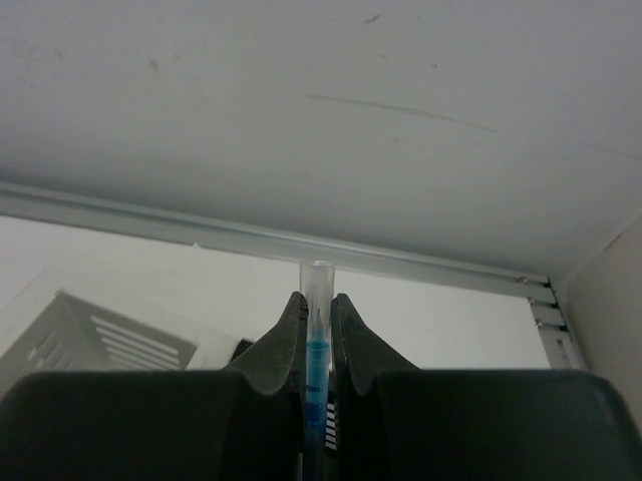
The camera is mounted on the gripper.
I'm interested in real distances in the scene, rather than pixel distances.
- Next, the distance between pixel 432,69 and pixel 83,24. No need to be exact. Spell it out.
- two hundred seventy-eight millimetres
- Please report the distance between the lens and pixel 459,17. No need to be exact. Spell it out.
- two hundred ninety-two millimetres
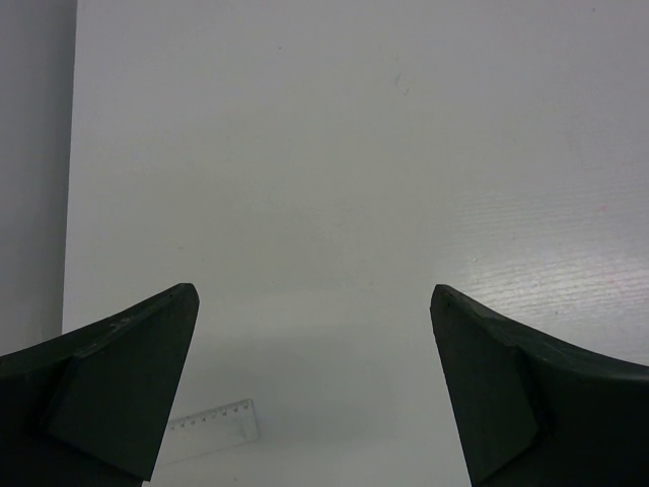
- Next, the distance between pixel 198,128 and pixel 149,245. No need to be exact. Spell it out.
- one hundred twenty-five millimetres
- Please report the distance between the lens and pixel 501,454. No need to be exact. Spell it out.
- ninety millimetres
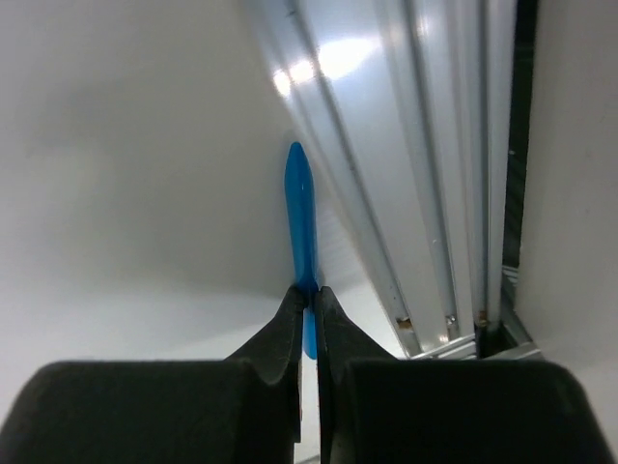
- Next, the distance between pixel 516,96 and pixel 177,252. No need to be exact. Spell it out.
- one hundred fifty-six millimetres
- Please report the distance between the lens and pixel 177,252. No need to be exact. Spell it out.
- one hundred fifteen millimetres
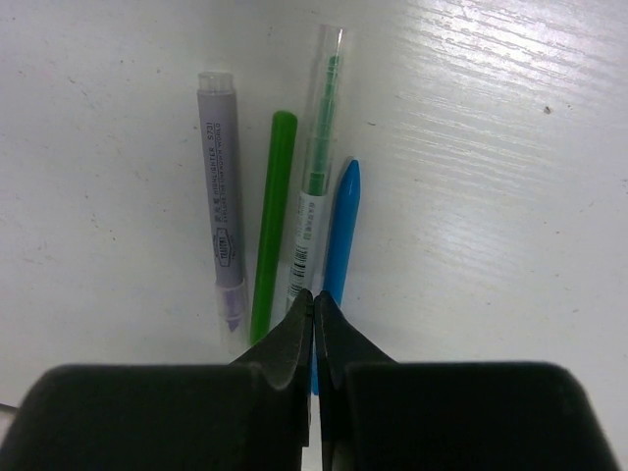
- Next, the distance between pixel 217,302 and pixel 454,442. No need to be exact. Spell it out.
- one hundred fifty-four millimetres
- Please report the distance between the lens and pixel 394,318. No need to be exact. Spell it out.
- one hundred sixty-seven millimetres
